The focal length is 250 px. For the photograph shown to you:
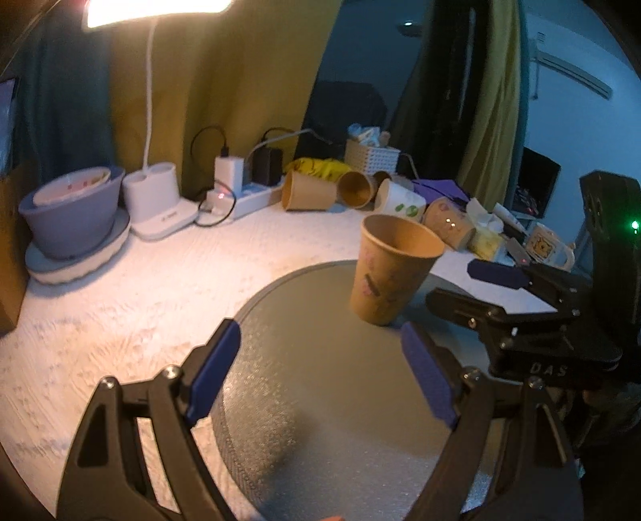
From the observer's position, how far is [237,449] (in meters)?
0.106

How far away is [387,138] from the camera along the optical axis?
1.611ft

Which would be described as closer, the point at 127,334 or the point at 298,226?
the point at 127,334

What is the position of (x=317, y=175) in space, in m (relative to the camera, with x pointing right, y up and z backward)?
(-0.001, 0.156, -0.441)

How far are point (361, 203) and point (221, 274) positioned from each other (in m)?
0.301

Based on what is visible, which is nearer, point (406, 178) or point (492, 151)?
point (406, 178)

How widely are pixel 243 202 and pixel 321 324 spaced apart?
0.766 ft

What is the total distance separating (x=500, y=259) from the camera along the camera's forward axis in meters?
0.370

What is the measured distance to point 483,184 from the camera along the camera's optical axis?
3.021 feet

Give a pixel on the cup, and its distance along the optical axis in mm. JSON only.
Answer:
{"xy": [395, 270], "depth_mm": 174}

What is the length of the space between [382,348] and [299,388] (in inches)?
3.12

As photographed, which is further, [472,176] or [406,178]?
[472,176]

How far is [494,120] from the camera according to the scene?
77.0 centimetres

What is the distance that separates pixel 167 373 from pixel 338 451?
112 millimetres

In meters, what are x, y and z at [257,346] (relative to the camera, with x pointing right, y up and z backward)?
(-0.047, -0.066, -0.175)

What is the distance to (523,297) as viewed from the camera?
0.966ft

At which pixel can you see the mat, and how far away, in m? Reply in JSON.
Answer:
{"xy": [320, 400], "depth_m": 0.146}

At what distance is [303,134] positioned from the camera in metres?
0.484

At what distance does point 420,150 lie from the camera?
1037mm
